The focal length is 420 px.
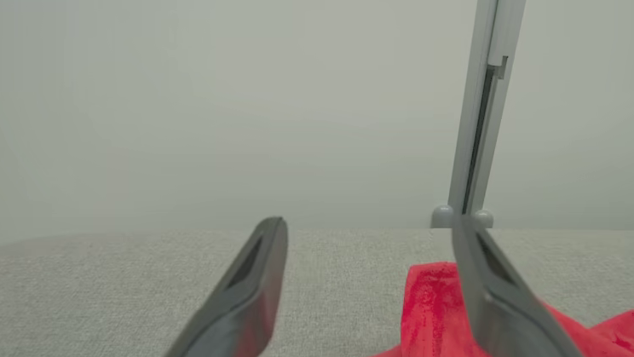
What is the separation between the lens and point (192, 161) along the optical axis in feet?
2.408

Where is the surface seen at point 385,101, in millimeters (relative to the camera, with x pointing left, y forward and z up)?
(-113, 668, 124)

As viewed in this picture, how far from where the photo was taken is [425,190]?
72.5 cm

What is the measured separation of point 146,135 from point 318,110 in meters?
0.279

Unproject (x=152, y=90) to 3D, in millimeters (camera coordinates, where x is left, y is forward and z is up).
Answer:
(246, 691, 135)

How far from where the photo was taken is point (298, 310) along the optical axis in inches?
11.82

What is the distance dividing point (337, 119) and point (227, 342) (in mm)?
628

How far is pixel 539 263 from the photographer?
34.6cm

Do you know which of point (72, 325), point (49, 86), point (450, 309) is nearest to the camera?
point (450, 309)

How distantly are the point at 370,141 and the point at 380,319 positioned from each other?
444 millimetres

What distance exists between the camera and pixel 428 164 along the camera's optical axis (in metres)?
0.705

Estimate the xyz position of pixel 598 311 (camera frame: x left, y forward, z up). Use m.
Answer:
(-0.208, 0.275, -0.098)

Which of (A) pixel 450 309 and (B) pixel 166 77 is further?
(B) pixel 166 77

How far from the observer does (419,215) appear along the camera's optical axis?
747mm

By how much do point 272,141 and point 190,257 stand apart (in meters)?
0.352

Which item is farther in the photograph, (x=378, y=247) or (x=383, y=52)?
(x=383, y=52)

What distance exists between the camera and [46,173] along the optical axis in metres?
0.762

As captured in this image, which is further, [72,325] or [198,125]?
[198,125]

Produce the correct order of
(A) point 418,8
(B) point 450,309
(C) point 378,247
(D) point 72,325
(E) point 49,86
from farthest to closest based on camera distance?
1. (E) point 49,86
2. (A) point 418,8
3. (C) point 378,247
4. (D) point 72,325
5. (B) point 450,309

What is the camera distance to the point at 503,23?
1.961 ft

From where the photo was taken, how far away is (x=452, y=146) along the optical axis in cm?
68.9

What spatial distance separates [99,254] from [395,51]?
47.3 cm

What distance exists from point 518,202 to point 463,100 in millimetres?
216
